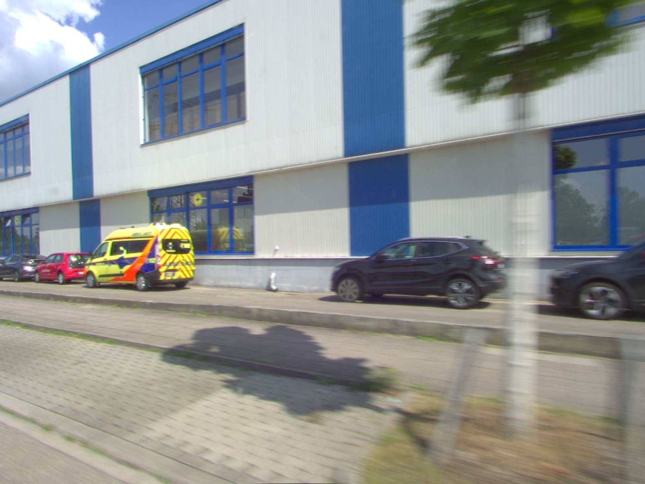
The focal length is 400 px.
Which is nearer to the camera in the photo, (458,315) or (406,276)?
(458,315)

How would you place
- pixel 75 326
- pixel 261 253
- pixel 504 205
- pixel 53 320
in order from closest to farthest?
pixel 75 326, pixel 53 320, pixel 504 205, pixel 261 253

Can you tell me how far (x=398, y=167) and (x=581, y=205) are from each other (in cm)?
466

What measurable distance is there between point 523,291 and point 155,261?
13.4 meters

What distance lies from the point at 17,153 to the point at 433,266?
2687cm

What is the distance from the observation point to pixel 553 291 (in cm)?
848

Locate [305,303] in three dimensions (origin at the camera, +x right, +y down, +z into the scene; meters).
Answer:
(-0.44, 1.56, 10.34)

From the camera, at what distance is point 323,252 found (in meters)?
13.3

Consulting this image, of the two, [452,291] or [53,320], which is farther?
[452,291]

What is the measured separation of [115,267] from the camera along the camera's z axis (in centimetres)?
1490

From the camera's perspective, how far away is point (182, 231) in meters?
15.0

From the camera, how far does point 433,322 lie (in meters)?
7.30

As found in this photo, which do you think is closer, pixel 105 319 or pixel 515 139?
pixel 515 139

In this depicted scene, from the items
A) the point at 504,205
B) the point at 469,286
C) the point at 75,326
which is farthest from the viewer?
the point at 504,205

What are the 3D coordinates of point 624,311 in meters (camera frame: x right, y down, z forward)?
(5.59, 1.24, 7.69)

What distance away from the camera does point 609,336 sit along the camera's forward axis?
6225mm

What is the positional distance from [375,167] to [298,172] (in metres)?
2.81

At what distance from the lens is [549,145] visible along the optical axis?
10152 mm

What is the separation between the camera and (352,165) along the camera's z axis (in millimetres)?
12745

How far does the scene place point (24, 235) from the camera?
24031 mm

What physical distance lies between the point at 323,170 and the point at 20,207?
21145mm

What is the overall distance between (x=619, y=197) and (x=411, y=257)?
4.88 meters

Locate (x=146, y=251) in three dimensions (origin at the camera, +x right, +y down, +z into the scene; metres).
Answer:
(-6.44, 0.32, 14.12)
